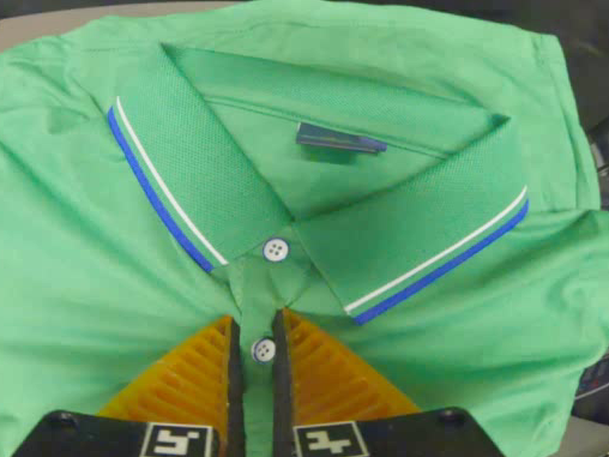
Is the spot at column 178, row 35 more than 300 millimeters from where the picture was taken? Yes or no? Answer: no
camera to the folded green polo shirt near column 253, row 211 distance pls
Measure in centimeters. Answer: 14 centimeters
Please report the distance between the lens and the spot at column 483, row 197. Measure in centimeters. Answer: 14 centimeters
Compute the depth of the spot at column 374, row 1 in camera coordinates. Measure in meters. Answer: 0.54 meters
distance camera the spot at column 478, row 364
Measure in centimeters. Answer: 13 centimeters
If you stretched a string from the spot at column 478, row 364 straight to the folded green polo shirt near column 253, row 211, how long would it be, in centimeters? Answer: 11 centimeters
